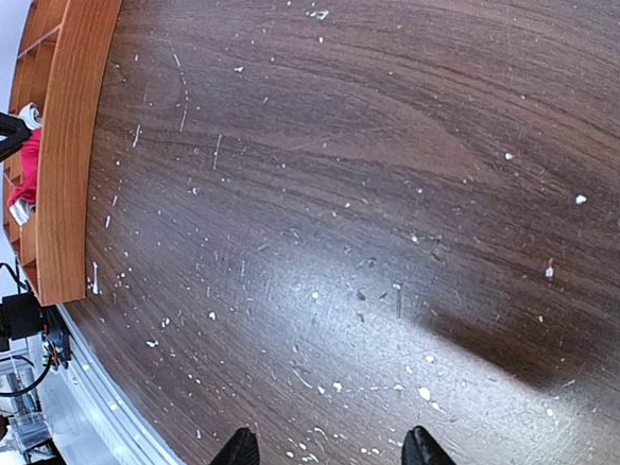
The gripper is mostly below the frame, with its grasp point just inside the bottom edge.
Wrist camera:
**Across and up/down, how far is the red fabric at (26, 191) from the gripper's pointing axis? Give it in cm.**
It's 27.3 cm left and 4.0 cm up.

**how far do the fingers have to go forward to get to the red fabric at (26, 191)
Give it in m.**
Approximately 0.186 m.

